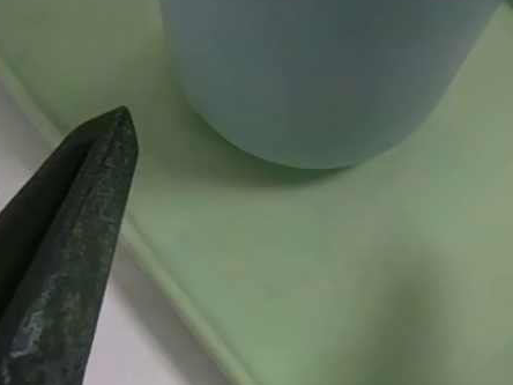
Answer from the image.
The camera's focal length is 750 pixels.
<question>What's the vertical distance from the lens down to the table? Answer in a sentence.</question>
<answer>It's 0.169 m up.</answer>
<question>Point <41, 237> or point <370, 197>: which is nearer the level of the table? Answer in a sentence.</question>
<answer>It's point <370, 197>.</answer>
